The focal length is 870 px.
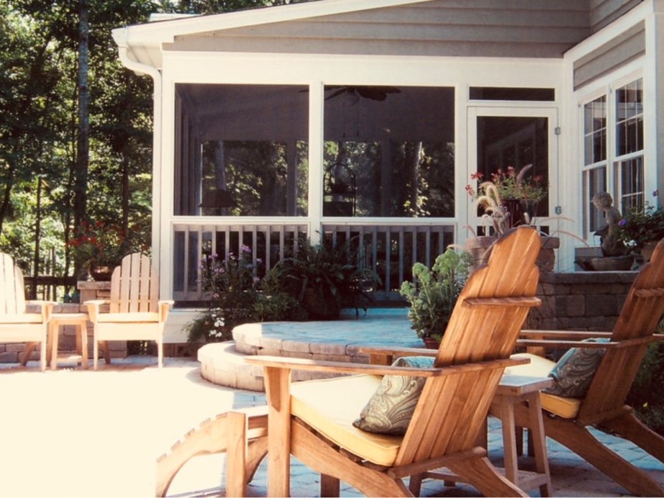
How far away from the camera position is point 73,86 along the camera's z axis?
15.0 m

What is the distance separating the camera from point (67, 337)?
8685mm

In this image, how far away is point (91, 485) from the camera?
3433 mm

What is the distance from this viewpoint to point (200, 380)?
21.7ft

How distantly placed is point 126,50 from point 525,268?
694 centimetres

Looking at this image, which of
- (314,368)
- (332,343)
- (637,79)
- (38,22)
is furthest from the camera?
(38,22)

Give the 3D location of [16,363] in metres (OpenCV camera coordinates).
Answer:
(-2.91, 1.06, 8.10)

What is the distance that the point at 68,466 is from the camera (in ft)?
12.5

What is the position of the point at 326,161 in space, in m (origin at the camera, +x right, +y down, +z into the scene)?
(-0.09, -1.34, 13.39)

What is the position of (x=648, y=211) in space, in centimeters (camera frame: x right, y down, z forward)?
(248, -30, 680)

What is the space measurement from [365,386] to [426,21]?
6193 millimetres

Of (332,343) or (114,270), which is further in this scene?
(114,270)

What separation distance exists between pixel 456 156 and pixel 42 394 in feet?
15.6

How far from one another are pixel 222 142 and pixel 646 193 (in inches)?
292

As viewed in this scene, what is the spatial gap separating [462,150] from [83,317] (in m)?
4.03

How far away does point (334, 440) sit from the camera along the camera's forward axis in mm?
2686

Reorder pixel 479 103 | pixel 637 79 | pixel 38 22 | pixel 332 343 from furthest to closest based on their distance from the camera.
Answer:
pixel 38 22 → pixel 479 103 → pixel 637 79 → pixel 332 343

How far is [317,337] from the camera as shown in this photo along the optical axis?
6.25 m

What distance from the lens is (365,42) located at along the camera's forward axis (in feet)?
28.7

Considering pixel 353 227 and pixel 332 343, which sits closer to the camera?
pixel 332 343

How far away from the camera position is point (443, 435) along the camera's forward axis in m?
2.68

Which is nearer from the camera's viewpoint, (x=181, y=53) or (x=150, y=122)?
(x=181, y=53)

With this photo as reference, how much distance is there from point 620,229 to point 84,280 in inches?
213
